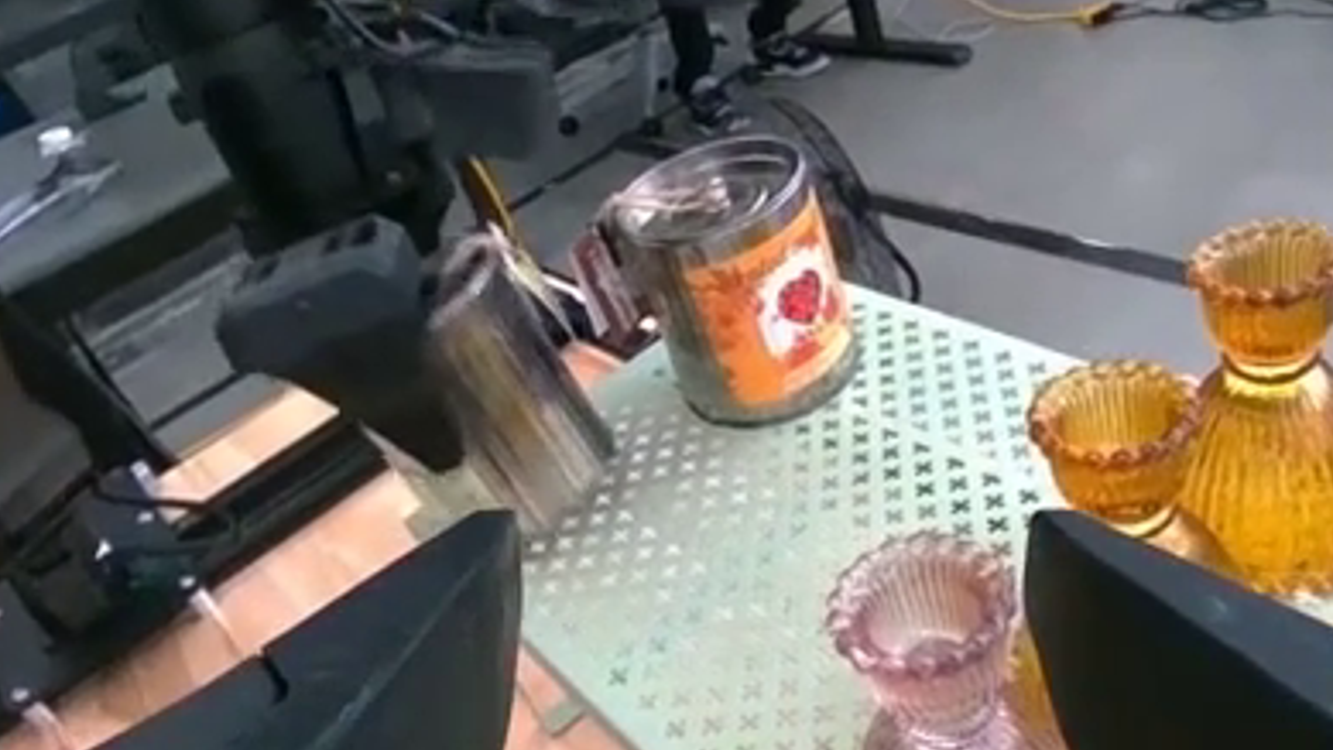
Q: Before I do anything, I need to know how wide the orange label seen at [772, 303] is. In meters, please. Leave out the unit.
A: 0.055
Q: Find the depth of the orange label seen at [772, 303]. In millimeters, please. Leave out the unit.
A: 412
